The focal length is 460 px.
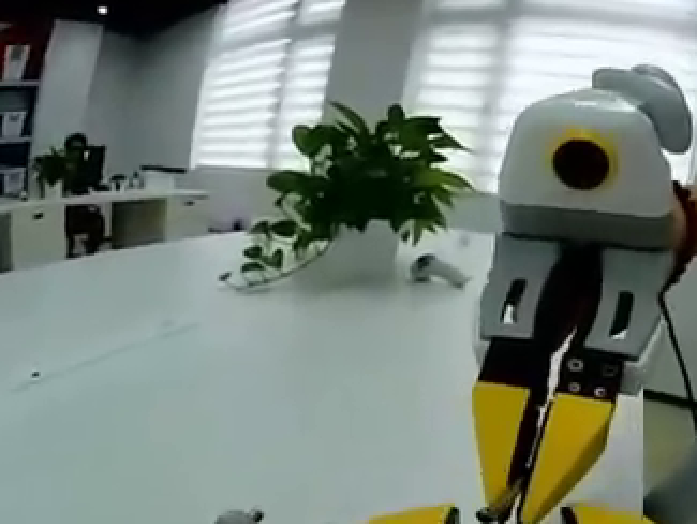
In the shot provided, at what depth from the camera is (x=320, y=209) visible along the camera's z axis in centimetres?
88.2

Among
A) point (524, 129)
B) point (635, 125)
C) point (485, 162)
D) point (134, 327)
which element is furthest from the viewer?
point (485, 162)

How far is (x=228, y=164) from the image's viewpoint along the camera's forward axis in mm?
3986

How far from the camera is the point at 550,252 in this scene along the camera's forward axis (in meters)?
0.19

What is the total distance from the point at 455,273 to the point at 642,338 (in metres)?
0.82

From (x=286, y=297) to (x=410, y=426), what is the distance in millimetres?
432

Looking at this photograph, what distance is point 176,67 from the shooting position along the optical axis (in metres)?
4.55

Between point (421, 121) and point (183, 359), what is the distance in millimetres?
622

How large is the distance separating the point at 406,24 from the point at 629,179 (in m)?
3.04

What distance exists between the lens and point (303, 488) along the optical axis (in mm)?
305

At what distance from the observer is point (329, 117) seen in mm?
3155

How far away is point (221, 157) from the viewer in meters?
4.04

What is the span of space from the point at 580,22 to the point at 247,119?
2742 mm

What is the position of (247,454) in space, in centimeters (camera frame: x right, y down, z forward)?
(-9.1, 14.9, 34.4)

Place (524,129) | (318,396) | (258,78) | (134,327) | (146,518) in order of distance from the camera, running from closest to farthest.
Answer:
1. (524,129)
2. (146,518)
3. (318,396)
4. (134,327)
5. (258,78)

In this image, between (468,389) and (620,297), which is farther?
(468,389)

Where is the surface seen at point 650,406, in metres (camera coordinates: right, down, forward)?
(1.505, 0.740, 1.843)

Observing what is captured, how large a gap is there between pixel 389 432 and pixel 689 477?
25.6cm

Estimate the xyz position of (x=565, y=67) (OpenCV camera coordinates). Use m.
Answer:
(1.130, -1.140, 2.193)

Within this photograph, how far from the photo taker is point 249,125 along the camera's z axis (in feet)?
12.45

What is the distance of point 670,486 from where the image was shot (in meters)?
0.24

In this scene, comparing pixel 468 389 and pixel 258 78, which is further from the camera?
pixel 258 78

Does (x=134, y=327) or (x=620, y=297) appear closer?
(x=620, y=297)
